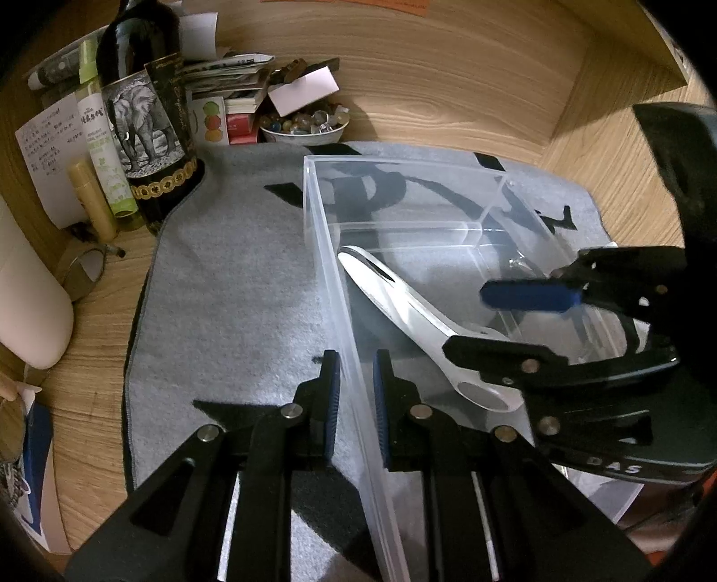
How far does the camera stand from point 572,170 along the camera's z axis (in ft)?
1.162

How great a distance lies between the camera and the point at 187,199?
194 mm

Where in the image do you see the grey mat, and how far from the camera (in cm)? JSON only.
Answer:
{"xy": [233, 278], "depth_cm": 18.6}

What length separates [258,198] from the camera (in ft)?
0.766

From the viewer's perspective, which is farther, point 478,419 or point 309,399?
point 478,419

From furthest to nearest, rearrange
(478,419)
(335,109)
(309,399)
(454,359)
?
(335,109), (478,419), (454,359), (309,399)

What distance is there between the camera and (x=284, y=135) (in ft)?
0.820

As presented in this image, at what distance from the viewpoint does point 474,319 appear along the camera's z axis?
0.644 ft

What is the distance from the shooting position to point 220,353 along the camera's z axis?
154mm

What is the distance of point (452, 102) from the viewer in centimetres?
33.2

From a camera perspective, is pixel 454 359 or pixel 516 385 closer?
pixel 516 385

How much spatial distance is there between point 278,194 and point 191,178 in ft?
0.278

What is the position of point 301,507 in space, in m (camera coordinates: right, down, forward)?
(-0.030, 0.115, 0.110)

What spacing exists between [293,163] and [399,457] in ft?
0.899

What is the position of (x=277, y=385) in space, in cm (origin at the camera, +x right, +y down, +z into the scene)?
(-4.7, 5.6, 14.9)

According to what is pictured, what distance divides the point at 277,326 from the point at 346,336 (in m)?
0.084

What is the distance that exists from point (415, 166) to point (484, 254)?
109mm

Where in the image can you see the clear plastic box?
[323, 250]

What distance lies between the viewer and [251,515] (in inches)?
1.56
